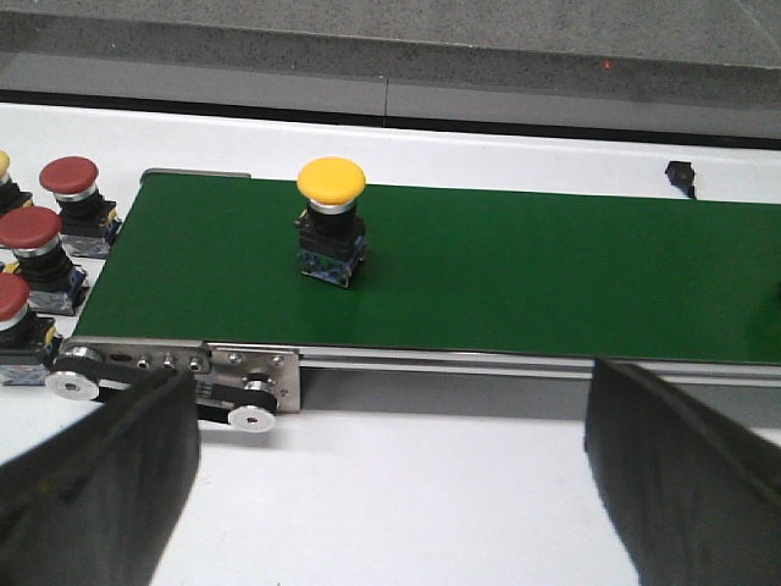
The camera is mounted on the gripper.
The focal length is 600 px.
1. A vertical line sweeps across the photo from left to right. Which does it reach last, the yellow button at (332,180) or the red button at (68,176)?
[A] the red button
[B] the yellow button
B
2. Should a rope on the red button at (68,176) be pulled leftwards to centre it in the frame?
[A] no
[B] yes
A
